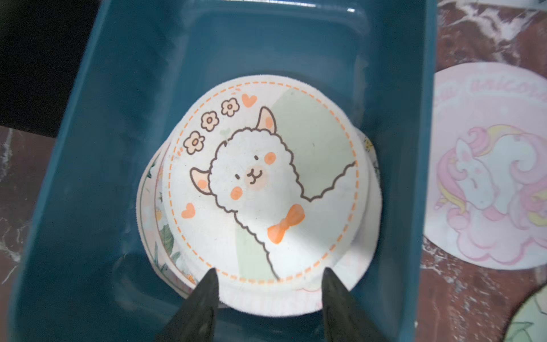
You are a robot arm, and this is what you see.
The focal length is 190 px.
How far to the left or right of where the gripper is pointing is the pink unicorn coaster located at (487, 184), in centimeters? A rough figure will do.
right 20 centimeters
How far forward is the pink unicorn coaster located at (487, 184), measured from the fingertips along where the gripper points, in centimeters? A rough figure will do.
9 centimeters
